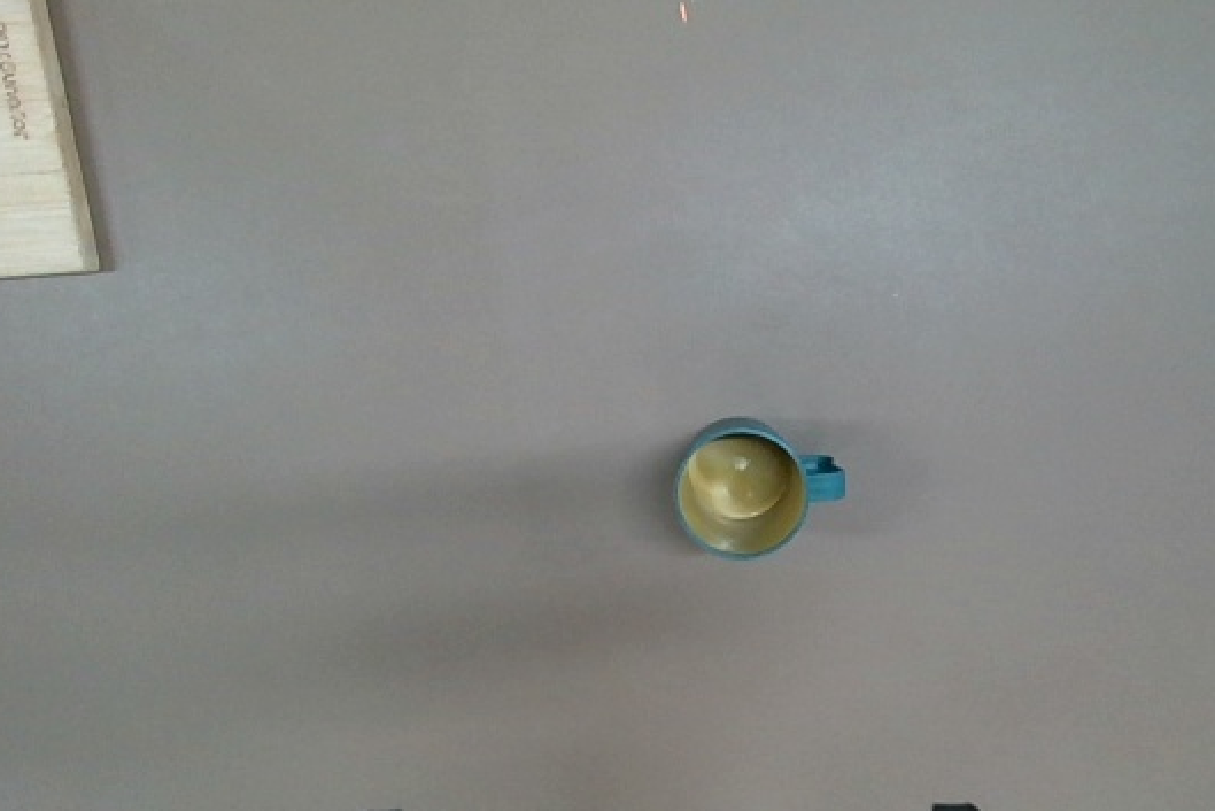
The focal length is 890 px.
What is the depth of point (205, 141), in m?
0.596
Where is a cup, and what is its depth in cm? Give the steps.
Pixel: (747, 490)
Edges: (682, 459), (802, 522)
Size in the image = sqrt((802 - 682)^2 + (522 - 459)^2) = 136 px
True size: about 9.4 cm
Distance = focal length * true size / size in the image = 890 * 9.4 / 136 = 61.5 cm
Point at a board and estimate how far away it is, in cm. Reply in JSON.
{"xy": [42, 233], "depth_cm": 60.0}
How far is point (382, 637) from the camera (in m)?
0.663
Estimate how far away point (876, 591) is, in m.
0.650
